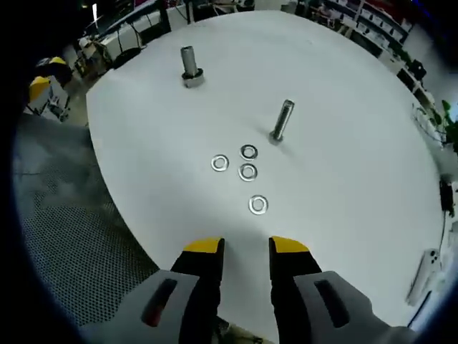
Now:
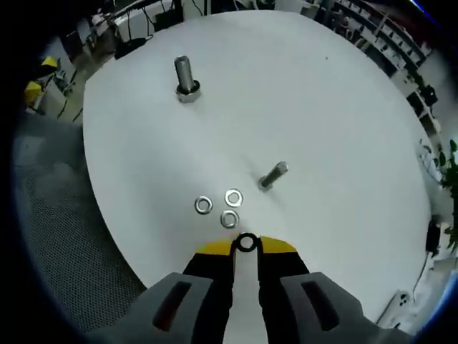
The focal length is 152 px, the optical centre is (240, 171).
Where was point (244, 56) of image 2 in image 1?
[236, 48]
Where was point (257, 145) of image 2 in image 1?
[261, 109]
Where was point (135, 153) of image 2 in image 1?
[148, 131]
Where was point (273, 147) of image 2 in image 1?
[276, 109]
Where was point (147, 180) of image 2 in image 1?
[161, 152]
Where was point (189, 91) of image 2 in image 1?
[193, 76]
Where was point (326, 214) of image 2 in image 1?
[338, 163]
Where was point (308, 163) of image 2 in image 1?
[310, 120]
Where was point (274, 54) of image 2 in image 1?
[262, 44]
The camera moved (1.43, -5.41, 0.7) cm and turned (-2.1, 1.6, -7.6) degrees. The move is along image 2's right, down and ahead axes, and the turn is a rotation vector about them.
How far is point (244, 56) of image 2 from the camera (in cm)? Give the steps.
Match in image 1: (236, 48)
Lens distortion: too large to triangulate
Depth ≈ 23.9 cm
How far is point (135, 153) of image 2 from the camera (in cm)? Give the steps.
Match in image 1: (148, 131)
Lens distortion: too large to triangulate
Depth ≈ 16.6 cm
